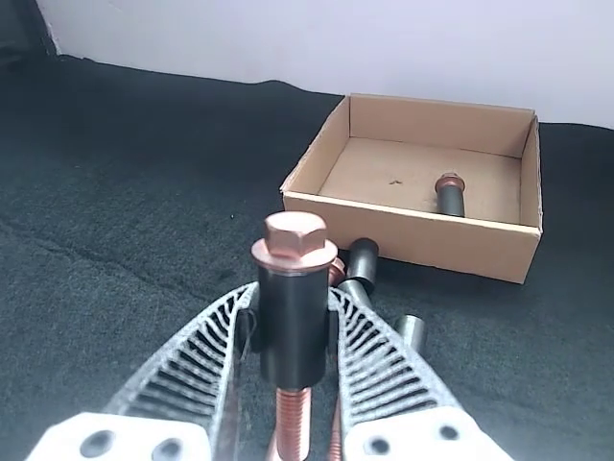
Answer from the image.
Q1. Please report the distance between the lens and the smooth black cylindrical sleeve at <288, 327>. Use inches. Number only.
A1. 4.4

Q2. The copper hex-headed bolt at <294, 240> is less than 1.7 inches from camera, true? Return a boolean.
A2. False

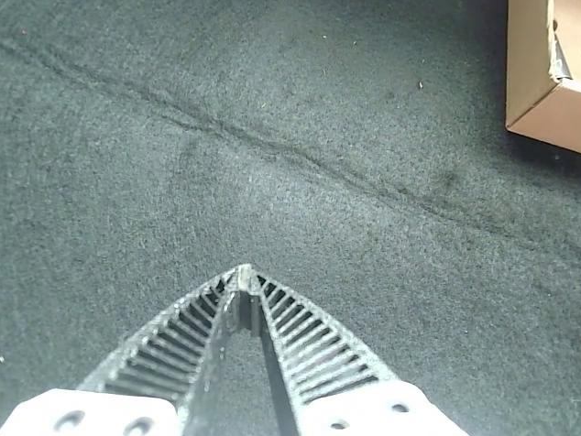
Q3. Please report the distance between the lens and the mat at <273, 136>. Use inches. Number only.
A3. 7.7

Q4. The point at <32, 81> is less than 10 inches from camera, true? Return a boolean.
A4. True

